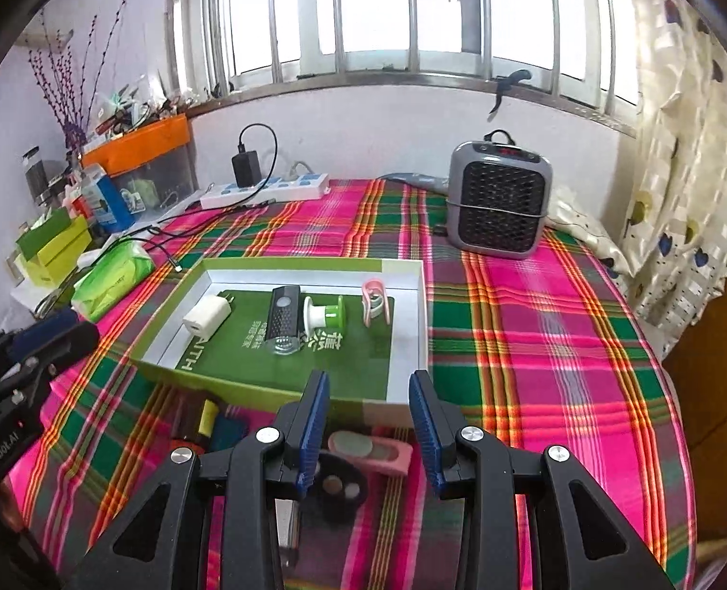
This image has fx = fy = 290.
(1) How much farther away does the orange bin at (144, 143) sit than the grey heater at (500, 204)?
Solution: 13.0 cm
(2) How far away from the viewer does the black fob at (342, 490) sit?
Solution: 13.7 cm
(3) Which is at a greater distance from the camera, the pink clip at (376, 299) or the power strip at (268, 188)?
Solution: the power strip
(4) Tell me the distance between the black fob at (342, 490) and the orange bin at (144, 143).
Solution: 66.0 cm
(5) Which one is less deep in the scene, the pink flat case at (378, 450) or the green tissue pack at (113, 278)?
Solution: the pink flat case
(6) Of the two, the point at (210, 80) and the point at (158, 430), which one is farther back?
Solution: the point at (210, 80)
(7) What's the z-distance of the shallow box at (410, 319) from the camera?
Solution: 25.4 cm
(8) Measure the straight-line distance from the white charger at (207, 315) to the power strip at (268, 188).
Solution: 32.4 cm
